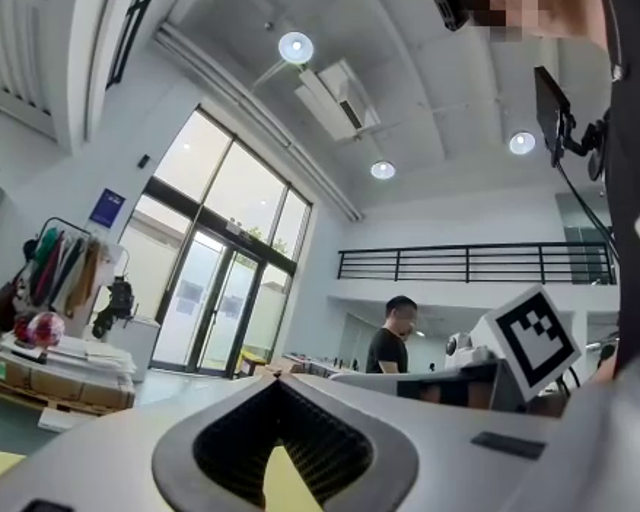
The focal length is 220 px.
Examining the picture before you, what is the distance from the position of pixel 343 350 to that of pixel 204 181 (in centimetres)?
564.5

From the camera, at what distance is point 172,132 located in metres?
2.643

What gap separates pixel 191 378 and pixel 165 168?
133.23 inches

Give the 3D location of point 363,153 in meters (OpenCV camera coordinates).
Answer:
(1.157, -2.562, 5.436)

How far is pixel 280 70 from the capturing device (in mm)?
3601

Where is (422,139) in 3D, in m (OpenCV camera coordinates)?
(2.499, -2.749, 4.932)

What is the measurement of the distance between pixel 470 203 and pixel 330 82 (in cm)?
398.7

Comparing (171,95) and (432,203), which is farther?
(432,203)

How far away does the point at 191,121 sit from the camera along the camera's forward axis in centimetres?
315.1

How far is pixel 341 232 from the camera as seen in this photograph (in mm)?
6401

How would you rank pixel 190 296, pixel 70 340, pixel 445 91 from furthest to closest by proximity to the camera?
1. pixel 445 91
2. pixel 190 296
3. pixel 70 340

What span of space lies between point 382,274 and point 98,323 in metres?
5.370

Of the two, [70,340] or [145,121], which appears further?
[145,121]

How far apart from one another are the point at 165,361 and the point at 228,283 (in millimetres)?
1681

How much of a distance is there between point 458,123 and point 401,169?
74.73 inches

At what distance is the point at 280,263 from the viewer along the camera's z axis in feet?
15.387

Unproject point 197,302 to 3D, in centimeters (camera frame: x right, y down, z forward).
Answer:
(-197.4, 76.2, 317.9)

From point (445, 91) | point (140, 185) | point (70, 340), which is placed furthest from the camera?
point (445, 91)

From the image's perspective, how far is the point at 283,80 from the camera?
3813mm

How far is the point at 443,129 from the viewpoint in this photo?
4.692 meters

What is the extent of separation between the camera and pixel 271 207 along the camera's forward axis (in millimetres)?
4668

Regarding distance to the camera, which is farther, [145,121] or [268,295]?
[268,295]

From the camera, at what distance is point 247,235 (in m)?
3.983
